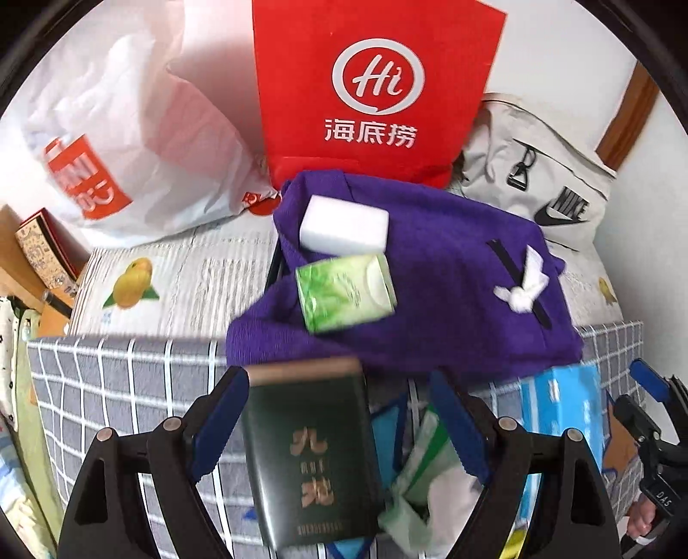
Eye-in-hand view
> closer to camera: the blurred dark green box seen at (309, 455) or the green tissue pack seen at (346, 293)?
The blurred dark green box
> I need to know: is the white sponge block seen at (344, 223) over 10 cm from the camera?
Yep
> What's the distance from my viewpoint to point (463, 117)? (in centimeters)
20.9 cm
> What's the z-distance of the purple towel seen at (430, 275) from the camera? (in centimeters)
26.1 cm
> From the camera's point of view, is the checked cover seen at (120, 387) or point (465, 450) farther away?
The checked cover seen at (120, 387)
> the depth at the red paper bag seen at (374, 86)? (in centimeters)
18.5 cm
